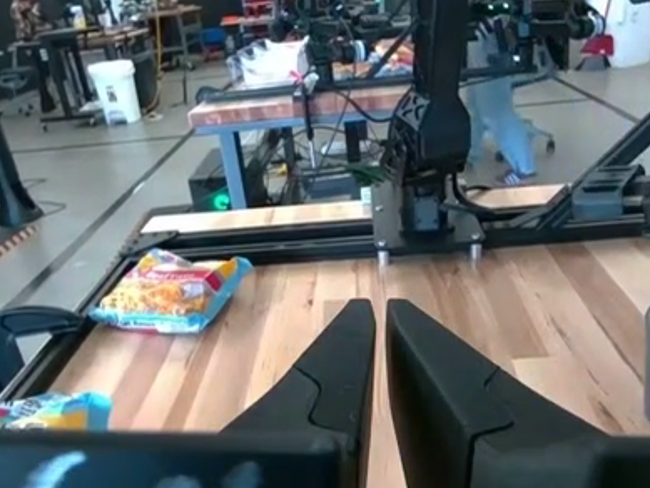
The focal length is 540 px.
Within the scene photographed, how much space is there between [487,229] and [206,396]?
14.62 inches

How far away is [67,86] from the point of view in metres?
5.451

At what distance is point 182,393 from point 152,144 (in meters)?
4.696

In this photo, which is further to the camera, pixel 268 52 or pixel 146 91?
pixel 146 91

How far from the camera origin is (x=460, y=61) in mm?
537

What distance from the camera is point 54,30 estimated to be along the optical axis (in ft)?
16.591

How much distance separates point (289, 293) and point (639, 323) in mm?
342

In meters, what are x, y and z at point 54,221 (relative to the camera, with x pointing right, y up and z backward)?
(-1.675, 0.141, -3.365)

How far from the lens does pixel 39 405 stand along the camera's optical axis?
30.5 cm

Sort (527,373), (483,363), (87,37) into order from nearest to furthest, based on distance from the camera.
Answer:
(483,363) < (527,373) < (87,37)

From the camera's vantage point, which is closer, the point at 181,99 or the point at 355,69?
the point at 355,69

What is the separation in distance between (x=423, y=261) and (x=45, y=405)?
1.398 feet

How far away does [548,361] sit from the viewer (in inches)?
17.75

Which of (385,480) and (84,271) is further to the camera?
(84,271)

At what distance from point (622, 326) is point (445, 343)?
0.472m

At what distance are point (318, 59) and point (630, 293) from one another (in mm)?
1433

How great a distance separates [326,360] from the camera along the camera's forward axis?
0.252 feet

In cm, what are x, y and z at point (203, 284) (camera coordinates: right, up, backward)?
(-12.3, -4.1, -55.0)

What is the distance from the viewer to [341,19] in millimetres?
1846

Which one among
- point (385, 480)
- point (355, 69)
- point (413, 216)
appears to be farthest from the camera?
point (355, 69)

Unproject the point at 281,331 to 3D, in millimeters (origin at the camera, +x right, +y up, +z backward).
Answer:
(-42, -85, -532)

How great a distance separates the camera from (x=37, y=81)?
5.393 meters

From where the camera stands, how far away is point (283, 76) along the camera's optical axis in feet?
6.331
